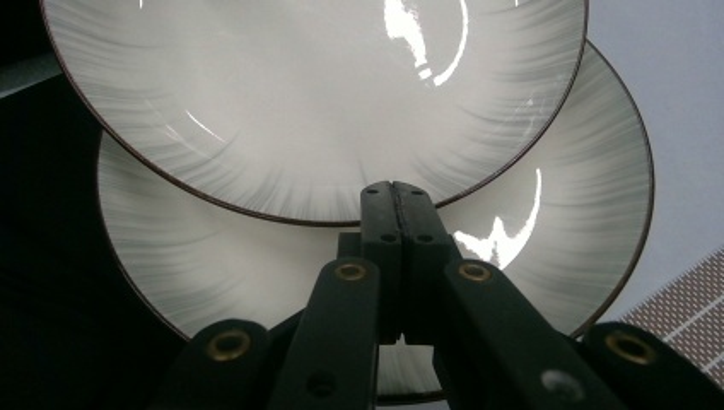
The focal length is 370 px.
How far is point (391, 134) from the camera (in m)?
0.153
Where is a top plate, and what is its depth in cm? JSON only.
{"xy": [282, 103], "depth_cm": 15.4}
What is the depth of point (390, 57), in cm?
16.5
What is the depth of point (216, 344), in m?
0.057
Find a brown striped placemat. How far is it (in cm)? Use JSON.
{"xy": [680, 313], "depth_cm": 13.2}
